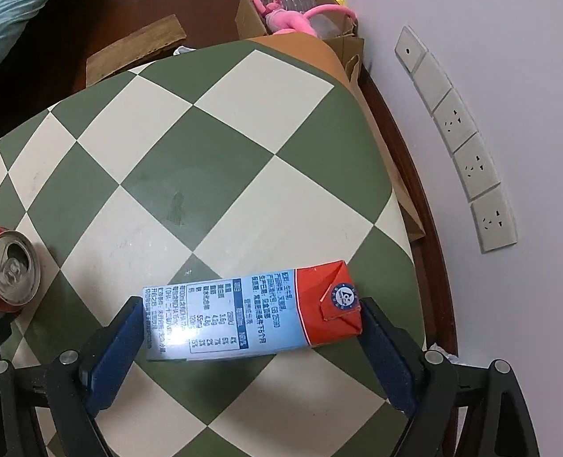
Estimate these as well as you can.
* **pixel (325, 100) depth value (centimeters):** 18.0
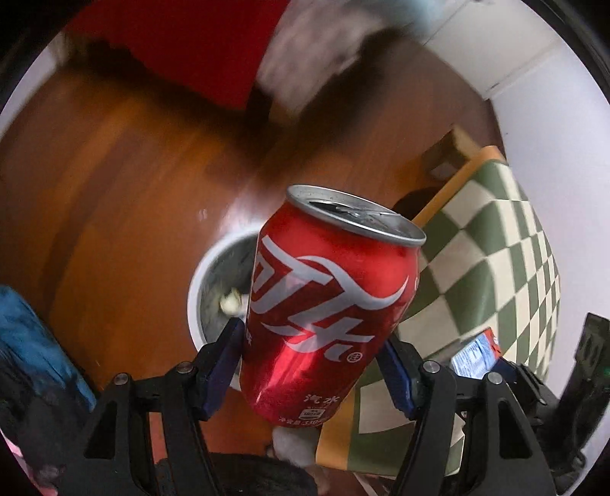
* **pixel (204, 262) depth value (centimeters):** 27.7
